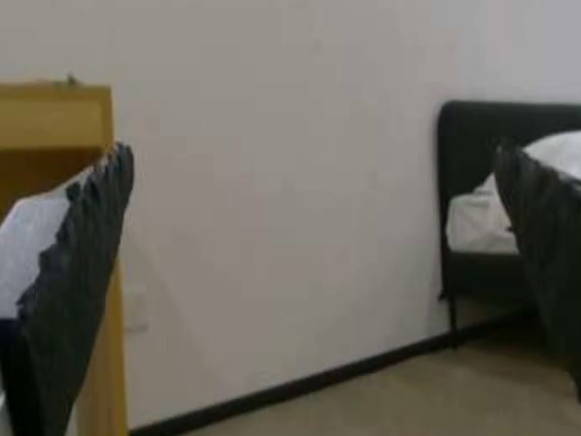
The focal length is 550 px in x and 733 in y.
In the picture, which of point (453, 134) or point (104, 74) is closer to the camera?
point (104, 74)

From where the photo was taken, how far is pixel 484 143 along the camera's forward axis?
2572 mm

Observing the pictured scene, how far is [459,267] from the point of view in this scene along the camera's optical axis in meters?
2.411

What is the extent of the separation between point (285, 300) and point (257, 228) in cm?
23.1

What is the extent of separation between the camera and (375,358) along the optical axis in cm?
226.1

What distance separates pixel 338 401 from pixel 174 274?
2.228 ft

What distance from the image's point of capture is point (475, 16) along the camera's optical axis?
263.5cm

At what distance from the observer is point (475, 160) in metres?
2.549

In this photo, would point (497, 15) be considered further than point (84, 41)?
Yes

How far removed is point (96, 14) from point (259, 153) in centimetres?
65.1

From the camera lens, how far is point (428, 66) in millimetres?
2451

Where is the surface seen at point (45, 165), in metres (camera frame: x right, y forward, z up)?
(-0.629, 1.396, 0.103)

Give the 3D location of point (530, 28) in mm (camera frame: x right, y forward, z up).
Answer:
(1250, 2882, 745)

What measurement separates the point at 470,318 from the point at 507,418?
80.7 cm

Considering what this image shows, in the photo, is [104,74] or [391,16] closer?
[104,74]

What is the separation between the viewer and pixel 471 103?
8.342ft

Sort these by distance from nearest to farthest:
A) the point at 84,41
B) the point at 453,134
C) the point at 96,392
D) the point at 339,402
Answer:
the point at 96,392 < the point at 84,41 < the point at 339,402 < the point at 453,134

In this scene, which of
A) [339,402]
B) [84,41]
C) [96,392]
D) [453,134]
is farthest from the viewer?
[453,134]

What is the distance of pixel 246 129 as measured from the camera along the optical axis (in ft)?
6.372

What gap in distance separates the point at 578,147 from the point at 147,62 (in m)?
1.762

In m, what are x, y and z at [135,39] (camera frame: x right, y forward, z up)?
(-0.491, 1.717, 0.430)

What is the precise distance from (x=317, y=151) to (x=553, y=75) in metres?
1.625

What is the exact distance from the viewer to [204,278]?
1857mm
